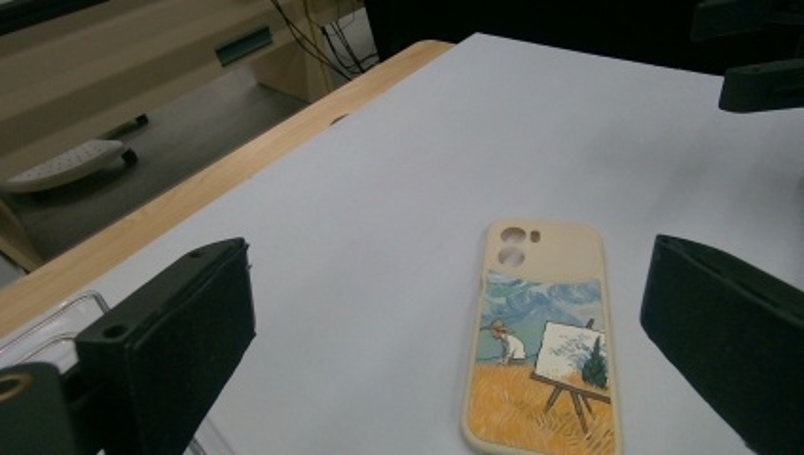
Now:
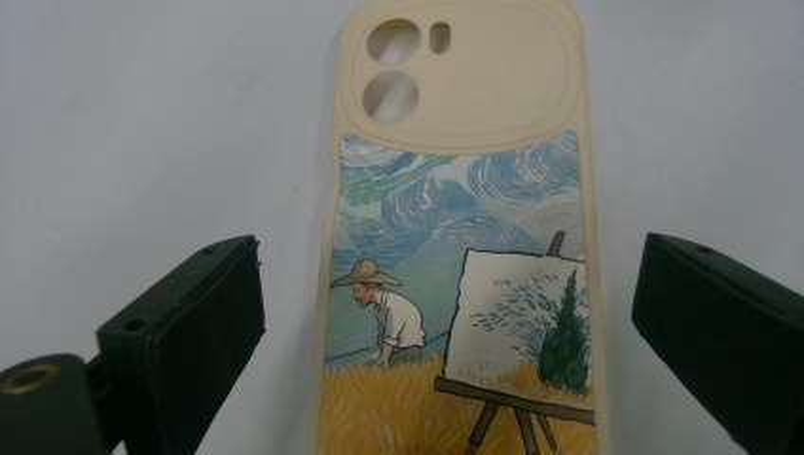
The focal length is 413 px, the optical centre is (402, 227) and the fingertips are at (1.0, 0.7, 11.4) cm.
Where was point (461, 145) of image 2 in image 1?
[545, 279]
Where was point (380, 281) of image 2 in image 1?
[504, 329]
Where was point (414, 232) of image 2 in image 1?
[521, 311]
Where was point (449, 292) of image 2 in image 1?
[537, 337]
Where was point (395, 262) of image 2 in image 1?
[512, 322]
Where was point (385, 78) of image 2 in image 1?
[508, 249]
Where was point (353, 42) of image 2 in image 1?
[494, 234]
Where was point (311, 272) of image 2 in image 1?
[468, 324]
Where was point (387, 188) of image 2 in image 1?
[509, 292]
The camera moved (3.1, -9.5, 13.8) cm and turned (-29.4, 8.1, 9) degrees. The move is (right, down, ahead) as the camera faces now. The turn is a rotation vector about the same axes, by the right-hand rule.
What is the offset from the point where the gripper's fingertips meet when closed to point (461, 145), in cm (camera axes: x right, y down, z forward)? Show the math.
Match in image 1: (545, 279)
Lens distortion: small
With the camera's turn undone = (545, 279) rotated by (29.4, -8.1, -9) degrees = (479, 41)
Disparity in y = 41 − 145 = -104 px
Pixels from centre = 41 − 227 = -186 px
Depth = (focal length × move down − pixels from centre × move ahead) ÷ disparity = (413 × (-9.5) − (-186) × 13.8) ÷ (-104) = (-3923.5 − (-2566.8)) ÷ (-104) = -1356.7 ÷ (-104) = 13.0 cm
Right of the camera = (x − centre x) × depth ÷ focal length = (461 − 402) × 13.0 ÷ 413 = 1.9 cm
Down from the camera = (y − centre y) × depth ÷ focal length = (145 − 227) × 13.0 ÷ 413 = -2.6 cm
Offset = (right, down, depth) − fingertips = (1.9, -2.6, 13.0) − (1.0, 0.7, 11.4) = (0.9, -3.3, 1.6) cm
Between the fingers? no
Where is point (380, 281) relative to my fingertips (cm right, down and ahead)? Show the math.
Match in image 1: (504, 329)
Lens distortion: small
With the camera's turn undone = (504, 329) rotated by (29.4, -8.1, -9) degrees = (441, 100)
Disparity in y = 100 − 281 = -181 px
Pixels from centre = 100 − 227 = -127 px
Depth = (focal length × move down − pixels from centre × move ahead) ÷ disparity = (413 × (-9.5) − (-127) × 13.8) ÷ (-181) = (-3923.5 − (-1752.6)) ÷ (-181) = -2170.9 ÷ (-181) = 12.0 cm
Right of the camera = (x − centre x) × depth ÷ focal length = (380 − 402) × 12.0 ÷ 413 = -0.6 cm
Down from the camera = (y − centre y) × depth ÷ focal length = (281 − 227) × 12.0 ÷ 413 = 1.6 cm
Offset = (right, down, depth) − fingertips = (-0.6, 1.6, 12.0) − (1.0, 0.7, 11.4) = (-1.6, 0.9, 0.6) cm
Between the fingers? yes
